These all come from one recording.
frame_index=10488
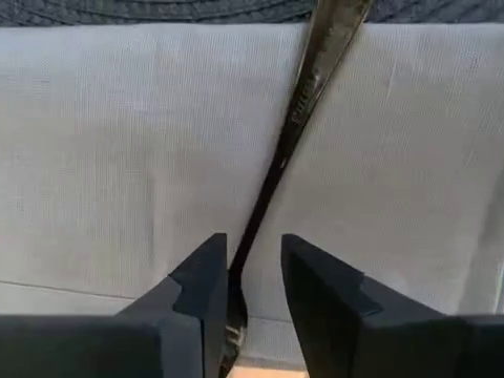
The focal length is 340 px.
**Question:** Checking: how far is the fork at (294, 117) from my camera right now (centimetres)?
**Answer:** 10.6

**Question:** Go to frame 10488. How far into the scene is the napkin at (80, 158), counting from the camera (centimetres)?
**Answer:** 11.3

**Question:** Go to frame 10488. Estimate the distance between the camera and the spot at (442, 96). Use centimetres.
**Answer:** 10.5

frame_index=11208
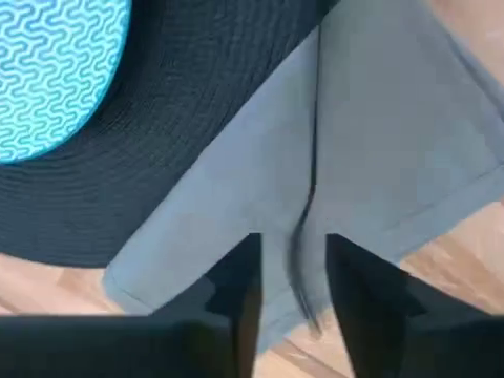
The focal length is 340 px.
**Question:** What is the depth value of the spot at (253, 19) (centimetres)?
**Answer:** 15.2

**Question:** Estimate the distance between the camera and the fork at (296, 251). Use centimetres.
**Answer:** 19.7

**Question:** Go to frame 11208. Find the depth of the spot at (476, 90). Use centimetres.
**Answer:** 14.6

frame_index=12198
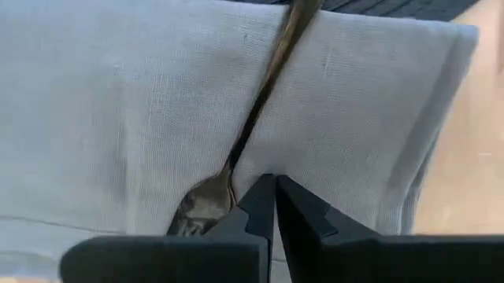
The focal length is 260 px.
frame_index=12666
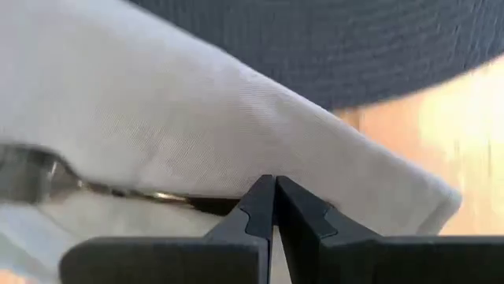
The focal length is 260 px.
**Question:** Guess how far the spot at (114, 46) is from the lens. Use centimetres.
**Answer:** 11.6

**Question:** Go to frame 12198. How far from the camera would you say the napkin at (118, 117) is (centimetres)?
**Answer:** 11.0

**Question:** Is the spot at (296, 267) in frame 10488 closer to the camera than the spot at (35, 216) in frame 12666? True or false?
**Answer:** True.

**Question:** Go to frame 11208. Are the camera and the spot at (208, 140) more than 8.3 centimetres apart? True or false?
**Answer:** True.

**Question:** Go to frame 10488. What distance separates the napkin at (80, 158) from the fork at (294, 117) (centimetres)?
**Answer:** 7.3

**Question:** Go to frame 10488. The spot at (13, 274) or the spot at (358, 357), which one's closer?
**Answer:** spot at (358, 357)

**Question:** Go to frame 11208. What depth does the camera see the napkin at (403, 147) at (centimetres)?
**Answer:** 16.2

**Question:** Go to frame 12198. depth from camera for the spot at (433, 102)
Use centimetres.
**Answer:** 10.7

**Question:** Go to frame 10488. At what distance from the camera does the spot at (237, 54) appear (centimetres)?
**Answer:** 10.2

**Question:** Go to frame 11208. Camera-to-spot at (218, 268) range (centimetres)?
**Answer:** 7.8

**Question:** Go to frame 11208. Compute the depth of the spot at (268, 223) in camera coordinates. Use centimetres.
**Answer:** 19.3

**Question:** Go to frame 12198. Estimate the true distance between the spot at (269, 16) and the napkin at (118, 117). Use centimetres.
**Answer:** 7.6

